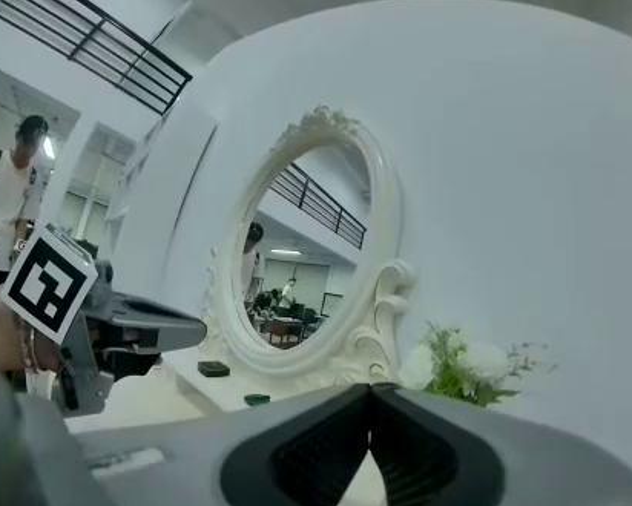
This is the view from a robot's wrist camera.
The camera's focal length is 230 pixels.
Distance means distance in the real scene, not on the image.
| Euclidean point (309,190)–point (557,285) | 61.2 centimeters. |
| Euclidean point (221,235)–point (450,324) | 70.5 centimeters. |
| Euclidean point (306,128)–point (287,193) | 20.2 centimeters. |
